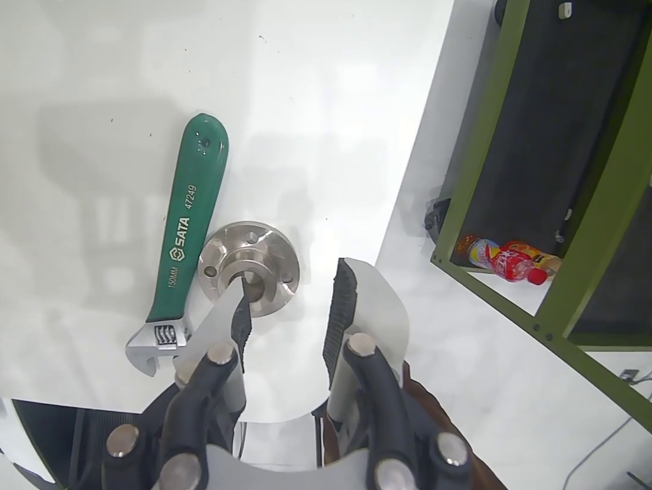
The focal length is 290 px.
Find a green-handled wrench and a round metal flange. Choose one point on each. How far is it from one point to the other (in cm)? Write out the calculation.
Green-handled wrench: pixel (203, 149), depth ≈ 12.9 cm
Round metal flange: pixel (253, 250), depth ≈ 15.2 cm
Offset across the image ≈ 4.8 cm
Depth offset = 15.2 − 12.9 = 2.3 cm
Straight-line distance = √(offset across the image² + depth offset²) = √(4.8² + 2.3²) = 5.3 cm
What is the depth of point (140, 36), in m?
0.115
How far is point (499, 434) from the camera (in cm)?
126.2
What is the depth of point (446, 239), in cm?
71.4
